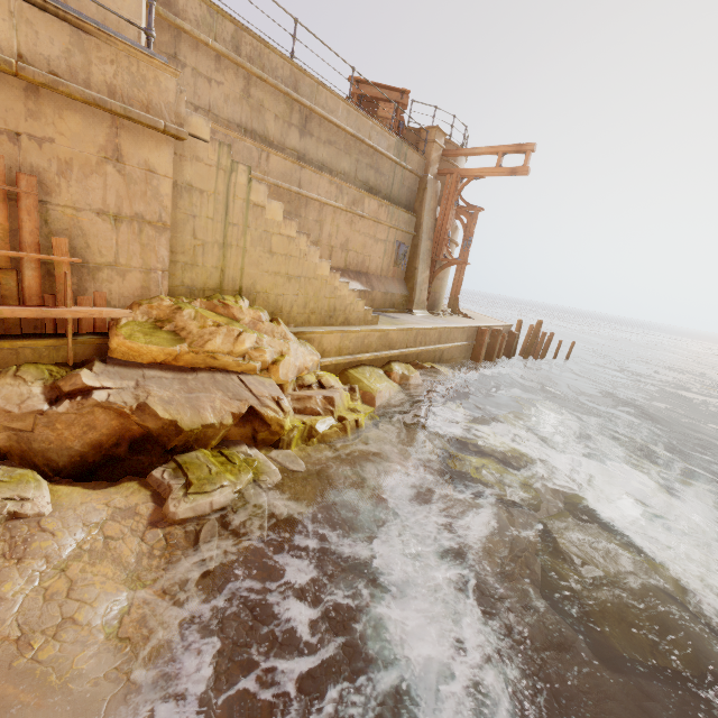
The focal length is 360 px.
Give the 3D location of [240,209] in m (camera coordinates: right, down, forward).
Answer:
(-1.89, -2.39, 5.73)

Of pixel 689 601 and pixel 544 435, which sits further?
pixel 544 435

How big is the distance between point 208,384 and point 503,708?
15.6 feet

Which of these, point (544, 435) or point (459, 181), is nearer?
point (544, 435)

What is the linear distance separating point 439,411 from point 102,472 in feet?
29.6

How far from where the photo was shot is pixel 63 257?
4.09m

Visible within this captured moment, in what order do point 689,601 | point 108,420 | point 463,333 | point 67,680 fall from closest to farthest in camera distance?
point 67,680, point 108,420, point 689,601, point 463,333

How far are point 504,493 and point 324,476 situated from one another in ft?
10.0

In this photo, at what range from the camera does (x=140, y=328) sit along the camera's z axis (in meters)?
4.84

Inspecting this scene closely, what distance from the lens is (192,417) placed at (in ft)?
14.6

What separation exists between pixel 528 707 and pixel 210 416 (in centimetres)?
436

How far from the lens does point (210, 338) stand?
530 centimetres

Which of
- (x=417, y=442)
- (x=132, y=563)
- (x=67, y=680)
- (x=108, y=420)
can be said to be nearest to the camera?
(x=67, y=680)

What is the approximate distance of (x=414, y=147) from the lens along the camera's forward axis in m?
14.2

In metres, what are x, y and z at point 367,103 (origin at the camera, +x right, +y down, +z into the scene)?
(0.32, -9.68, 13.62)

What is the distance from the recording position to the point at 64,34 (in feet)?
12.1

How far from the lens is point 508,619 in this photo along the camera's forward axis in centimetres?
382

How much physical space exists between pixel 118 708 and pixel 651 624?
5.21 metres

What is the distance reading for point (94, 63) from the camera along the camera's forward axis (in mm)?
3926

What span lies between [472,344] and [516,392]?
2739 mm

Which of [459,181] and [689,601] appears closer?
[689,601]

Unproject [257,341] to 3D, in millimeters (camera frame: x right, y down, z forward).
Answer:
(-1690, -289, 5977)

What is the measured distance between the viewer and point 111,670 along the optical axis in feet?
8.39
